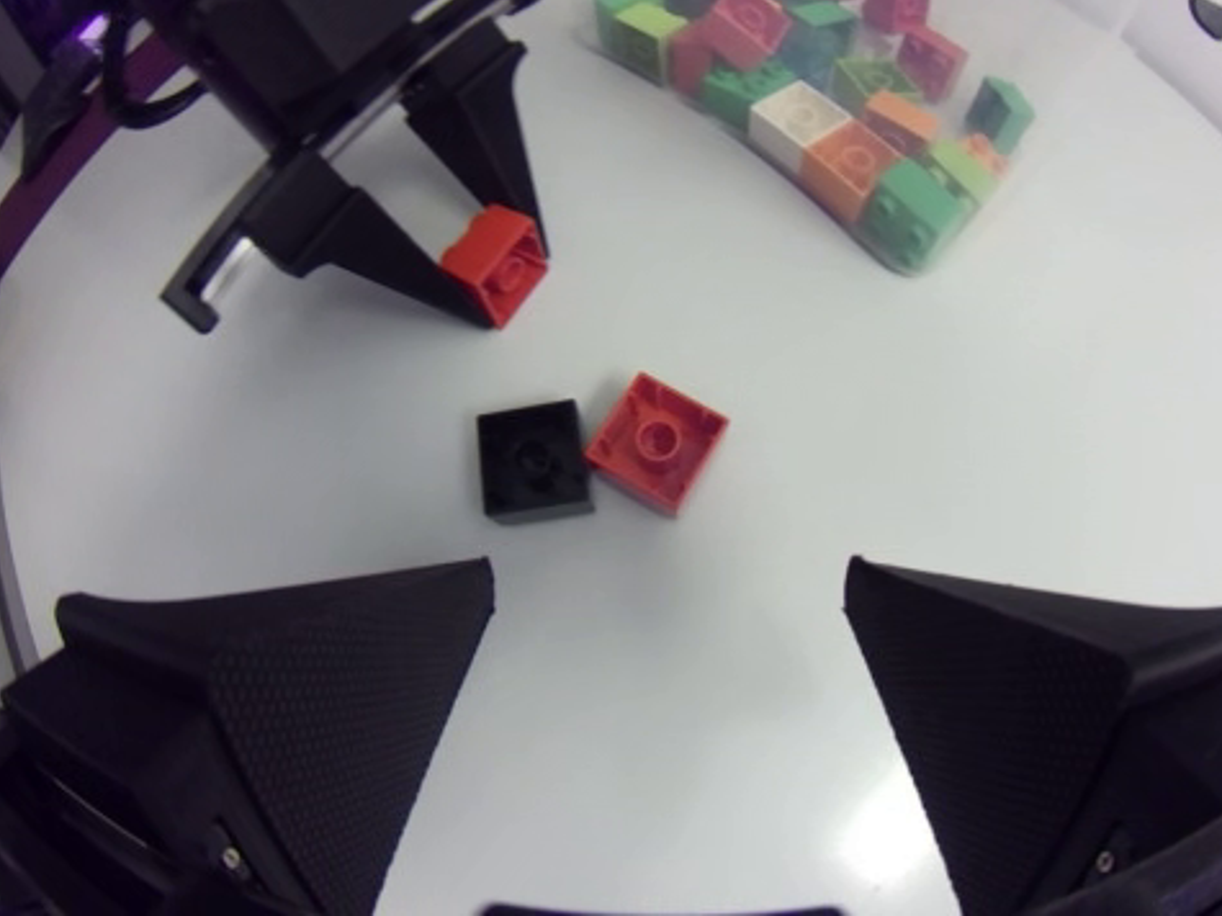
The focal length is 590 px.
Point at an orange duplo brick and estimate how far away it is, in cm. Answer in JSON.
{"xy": [850, 155], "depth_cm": 19.3}
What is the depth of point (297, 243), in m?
0.133
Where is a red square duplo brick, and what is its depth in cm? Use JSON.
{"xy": [652, 448], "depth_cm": 17.8}
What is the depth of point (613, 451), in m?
0.181
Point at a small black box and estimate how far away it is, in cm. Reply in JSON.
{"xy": [531, 451], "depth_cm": 17.3}
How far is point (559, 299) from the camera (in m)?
0.213
